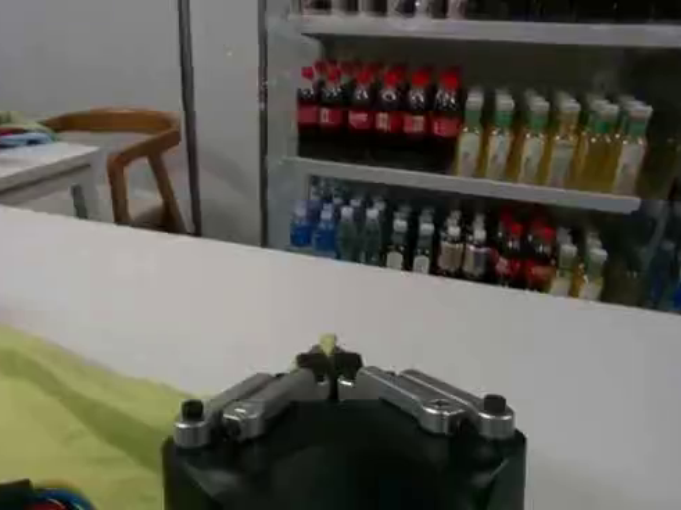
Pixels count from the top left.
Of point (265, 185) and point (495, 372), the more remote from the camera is point (265, 185).
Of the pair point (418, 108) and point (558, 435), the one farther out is point (418, 108).
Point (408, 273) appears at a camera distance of 53.1 centimetres.
